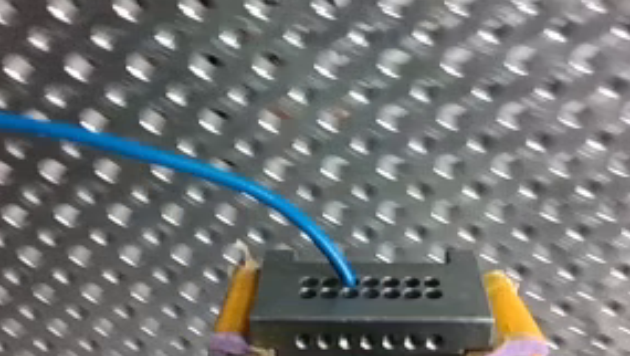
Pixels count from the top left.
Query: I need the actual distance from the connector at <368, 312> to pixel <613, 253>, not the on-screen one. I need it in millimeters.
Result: Best guess: 172 mm.
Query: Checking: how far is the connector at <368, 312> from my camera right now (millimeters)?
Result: Around 109 mm.
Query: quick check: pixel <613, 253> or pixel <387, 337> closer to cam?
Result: Pixel <387, 337> is nearer the lens.
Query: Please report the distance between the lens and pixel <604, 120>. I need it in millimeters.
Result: 215 mm, roughly.
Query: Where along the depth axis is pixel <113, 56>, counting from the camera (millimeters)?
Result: The depth is 217 mm.
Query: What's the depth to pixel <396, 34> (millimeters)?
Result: Its depth is about 205 mm.
